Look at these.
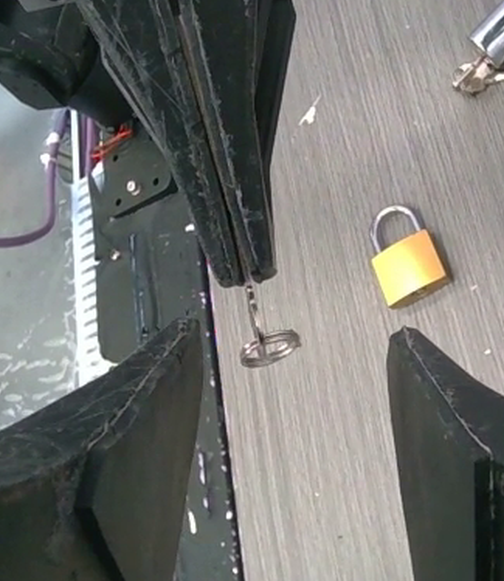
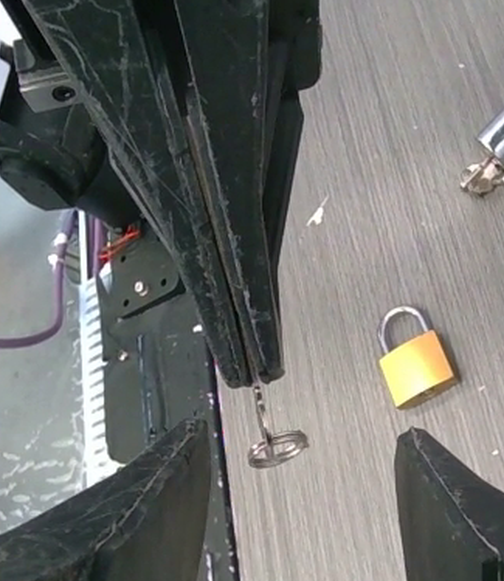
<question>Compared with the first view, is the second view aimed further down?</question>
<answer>no</answer>
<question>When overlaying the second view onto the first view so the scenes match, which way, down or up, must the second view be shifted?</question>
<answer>up</answer>
